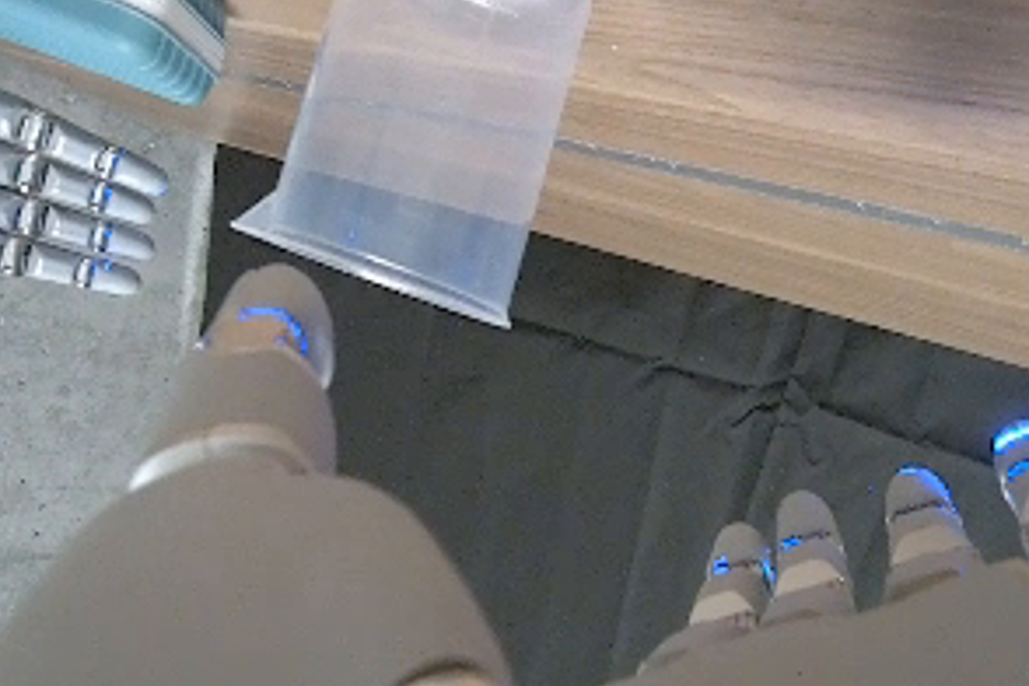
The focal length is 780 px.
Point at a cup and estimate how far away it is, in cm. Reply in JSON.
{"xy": [414, 89], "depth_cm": 20.3}
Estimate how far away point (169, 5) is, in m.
0.301
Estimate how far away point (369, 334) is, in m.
0.871
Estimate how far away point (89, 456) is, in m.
0.923
